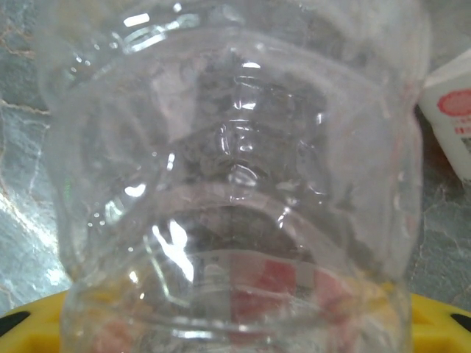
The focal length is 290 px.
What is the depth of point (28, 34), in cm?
9.1
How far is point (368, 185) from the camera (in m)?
0.102
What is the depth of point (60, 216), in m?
0.094
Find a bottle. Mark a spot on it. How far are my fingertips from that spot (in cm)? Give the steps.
Where the fingertips would meet: pixel (239, 282), depth ≈ 9.3 cm
Bottle: pixel (232, 150), depth ≈ 9.8 cm
Forward = object depth - fingertip depth = 9.8 - 9.3 = 0.5 cm
Right of the fingertips ≈ -0.2 cm
Down from the fingertips ≈ -4.3 cm
Total distance = √(forward² + right² + down²) = √(0.5² + (-0.2)² + (-4.3)²) = 4.3 cm
